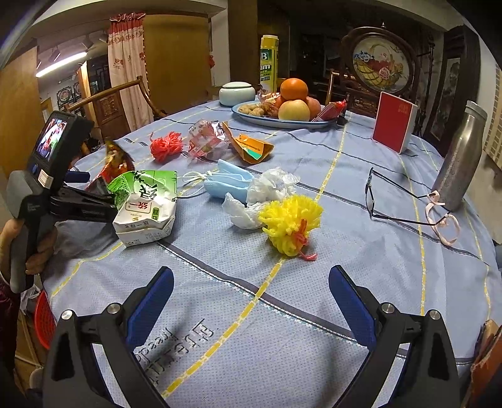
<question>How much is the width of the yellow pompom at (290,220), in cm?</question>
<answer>approx. 4.4 cm</answer>
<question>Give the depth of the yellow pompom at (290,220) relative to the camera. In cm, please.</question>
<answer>approx. 14.7 cm</answer>
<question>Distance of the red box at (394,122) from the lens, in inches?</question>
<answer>approx. 13.3 in</answer>
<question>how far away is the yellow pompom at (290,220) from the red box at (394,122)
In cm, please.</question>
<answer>approx. 43.2 cm</answer>
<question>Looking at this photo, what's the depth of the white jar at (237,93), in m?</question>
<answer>approx. 0.571 m</answer>
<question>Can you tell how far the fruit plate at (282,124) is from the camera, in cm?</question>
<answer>approx. 40.7 cm</answer>
